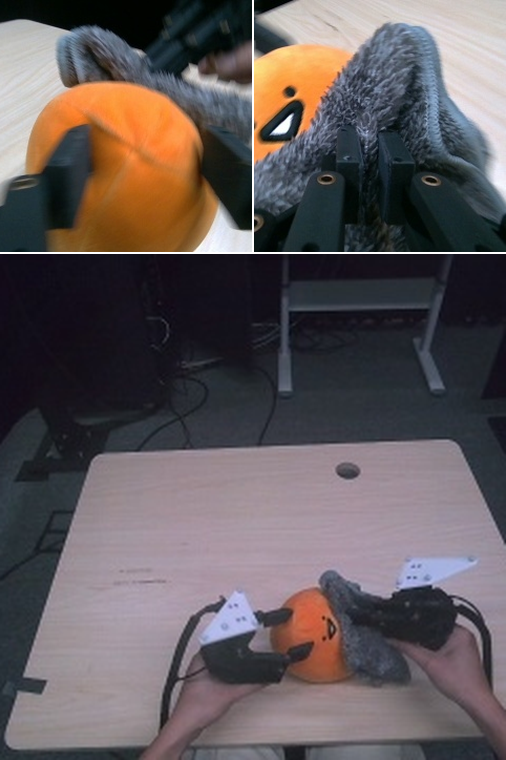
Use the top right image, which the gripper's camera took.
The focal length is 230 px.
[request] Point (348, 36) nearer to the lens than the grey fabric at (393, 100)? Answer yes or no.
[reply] no
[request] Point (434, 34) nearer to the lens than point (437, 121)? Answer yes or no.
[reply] no
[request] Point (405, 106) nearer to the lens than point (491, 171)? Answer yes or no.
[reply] yes
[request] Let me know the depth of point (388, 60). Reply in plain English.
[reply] Close to 9.0 cm.
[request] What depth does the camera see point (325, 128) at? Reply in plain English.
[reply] It's about 9.1 cm away.
